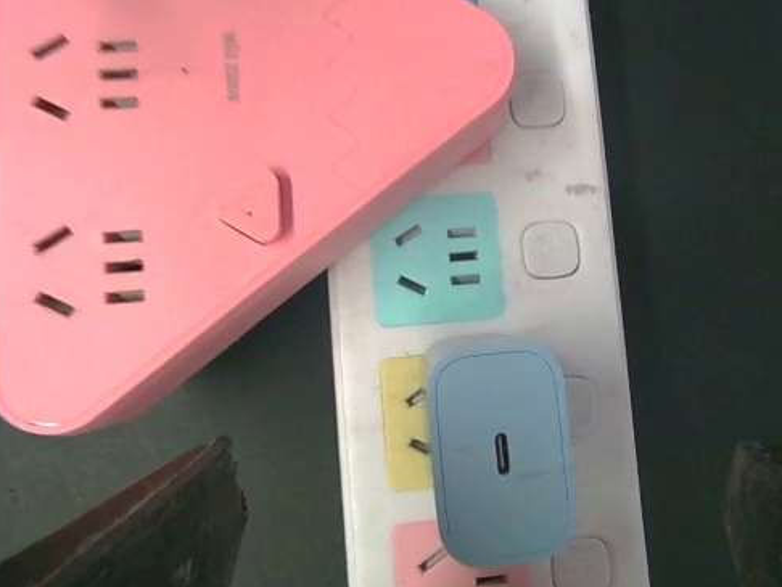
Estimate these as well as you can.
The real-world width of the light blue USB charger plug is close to 0.03m.
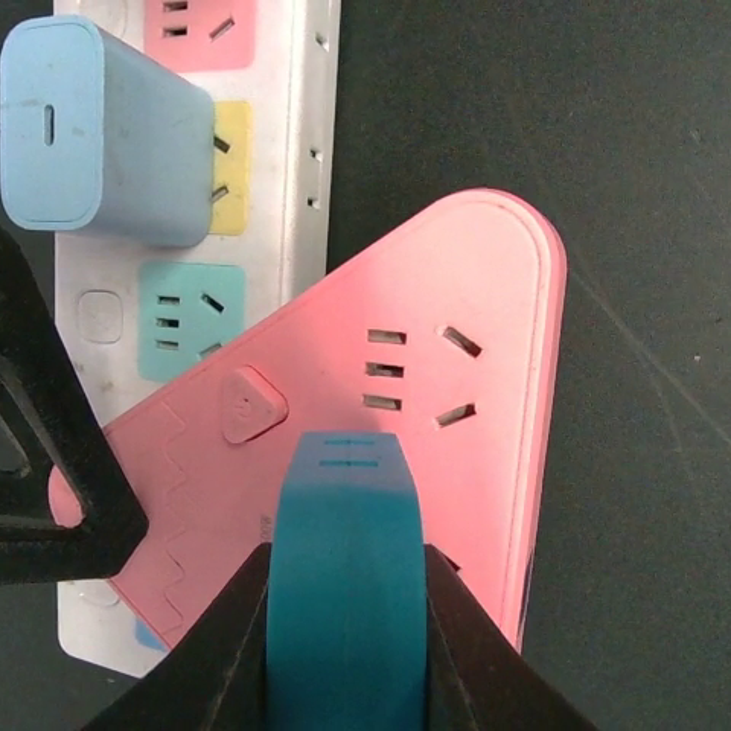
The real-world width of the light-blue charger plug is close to 0.05m.
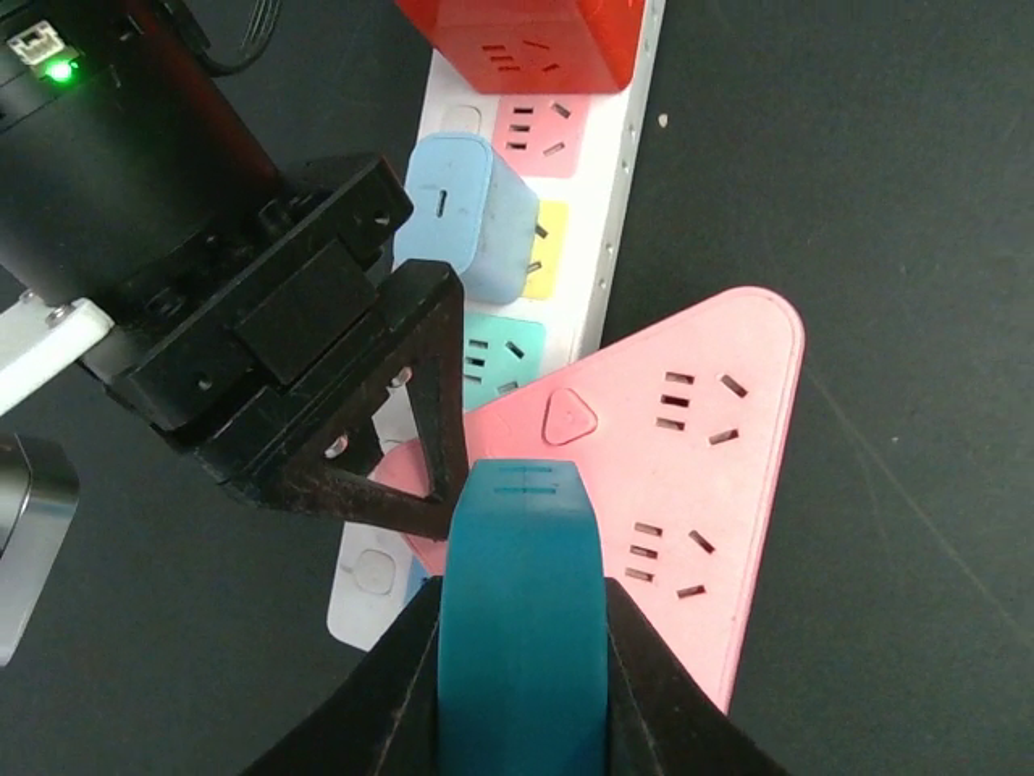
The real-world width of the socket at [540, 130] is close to 0.03m.
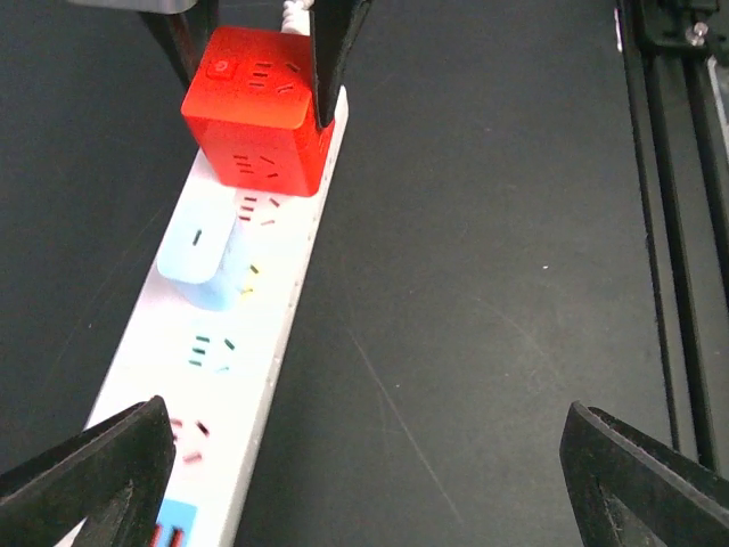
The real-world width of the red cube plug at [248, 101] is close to 0.06m.
